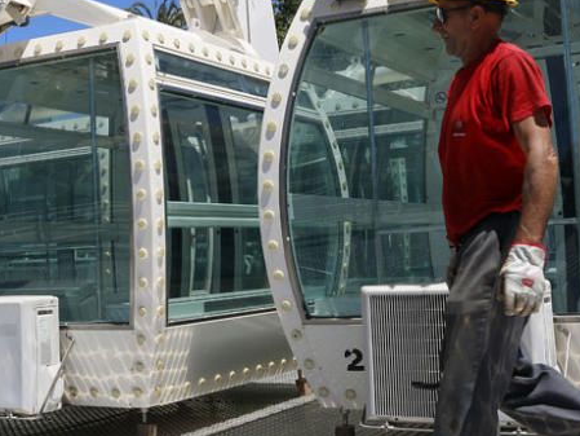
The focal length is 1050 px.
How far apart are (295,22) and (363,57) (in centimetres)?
45

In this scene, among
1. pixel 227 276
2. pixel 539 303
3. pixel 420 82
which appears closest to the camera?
pixel 539 303

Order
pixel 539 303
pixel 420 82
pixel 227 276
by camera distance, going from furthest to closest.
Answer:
pixel 227 276 → pixel 420 82 → pixel 539 303

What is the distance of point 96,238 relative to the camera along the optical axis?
631 cm

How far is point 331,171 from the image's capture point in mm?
5793

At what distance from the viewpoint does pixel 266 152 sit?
5835mm

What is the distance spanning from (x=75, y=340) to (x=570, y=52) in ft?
10.8

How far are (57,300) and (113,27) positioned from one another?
168 centimetres

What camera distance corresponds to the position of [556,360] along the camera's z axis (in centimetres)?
517

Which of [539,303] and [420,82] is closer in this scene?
[539,303]

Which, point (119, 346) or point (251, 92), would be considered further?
point (251, 92)

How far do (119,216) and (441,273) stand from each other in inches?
77.1

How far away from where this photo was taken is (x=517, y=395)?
402cm

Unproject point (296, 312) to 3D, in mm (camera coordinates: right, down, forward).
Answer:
(32, 513, 5804)

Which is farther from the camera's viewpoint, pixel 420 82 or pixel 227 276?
pixel 227 276

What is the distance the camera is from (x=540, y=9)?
5.31 metres

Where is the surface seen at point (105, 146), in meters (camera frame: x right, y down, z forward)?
(-1.12, -0.43, 6.30)

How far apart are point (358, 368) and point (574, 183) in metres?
1.47

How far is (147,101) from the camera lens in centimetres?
607

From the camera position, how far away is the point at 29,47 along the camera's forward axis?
21.5ft

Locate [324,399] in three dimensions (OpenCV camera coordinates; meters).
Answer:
(0.19, 0.98, 5.80)

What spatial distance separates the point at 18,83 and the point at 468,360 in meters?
3.98

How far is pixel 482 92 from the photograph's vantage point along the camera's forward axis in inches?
150
